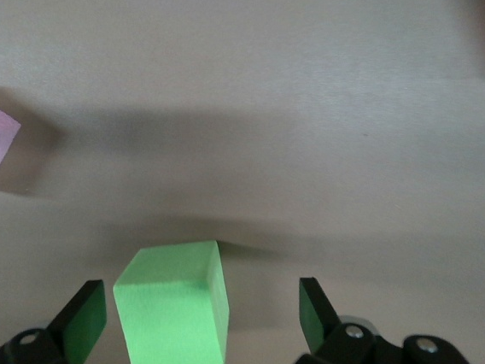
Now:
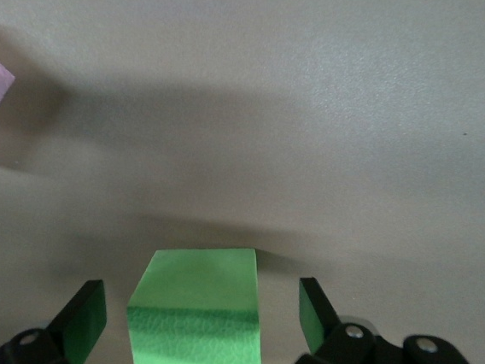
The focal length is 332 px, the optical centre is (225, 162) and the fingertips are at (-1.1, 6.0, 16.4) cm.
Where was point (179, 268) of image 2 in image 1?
[156, 259]
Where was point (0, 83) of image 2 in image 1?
[10, 130]
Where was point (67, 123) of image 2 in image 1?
[64, 155]
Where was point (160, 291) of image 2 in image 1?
[139, 276]
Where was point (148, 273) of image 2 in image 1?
[131, 265]
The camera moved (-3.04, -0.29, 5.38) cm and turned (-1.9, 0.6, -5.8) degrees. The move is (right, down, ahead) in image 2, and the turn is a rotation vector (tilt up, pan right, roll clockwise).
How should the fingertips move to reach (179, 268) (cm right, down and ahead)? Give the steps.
Match in image 1: (156, 259)
Lens distortion: small
Without the rotation = (156, 259) rotated by (1.9, -0.6, 5.8) degrees = (144, 240)
Shift in x = 144 − 179 = -35 px
Pixels from centre = 144 − 225 = -81 px
Depth = (focal length × move right − pixels from centre × move ahead) ÷ shift = (332 × (-3.04) − (-81) × 5.38) ÷ (-35) = (-1009.28 − (-435.78)) ÷ (-35) = -573.5 ÷ (-35) = 16.4 cm
Right of the camera = (x − centre x) × depth ÷ focal length = (179 − 225) × 16.4 ÷ 332 = -2.3 cm
Down from the camera = (y − centre y) × depth ÷ focal length = (268 − 162) × 16.4 ÷ 332 = 5.2 cm
From the fingertips = (right, down, depth) − fingertips = (-2.3, 5.2, 16.4) − (-1.1, 6.0, 16.4) = (-1.2, -0.8, 0.0) cm
Between the fingers? yes
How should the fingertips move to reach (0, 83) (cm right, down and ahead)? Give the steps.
Match in image 1: (10, 130)
Lens distortion: small
Without the rotation = (10, 130) rotated by (1.9, -0.6, 5.8) degrees = (9, 97)
Shift in y = 97 − 83 = 14 px
Pixels from centre = 97 − 162 = -65 px
Depth = (focal length × move down − pixels from centre × move ahead) ÷ shift = (332 × (-0.29) − (-65) × 5.38) ÷ 14 = (-96.28 − (-349.7)) ÷ 14 = 253.42 ÷ 14 = 18.1 cm
Right of the camera ≈ -12.4 cm
Down from the camera ≈ -4.4 cm
From the fingertips = (right, down, depth) − fingertips = (-12.4, -4.4, 18.1) − (-1.1, 6.0, 16.4) = (-11.3, -10.4, 1.7) cm
Between the fingers? no
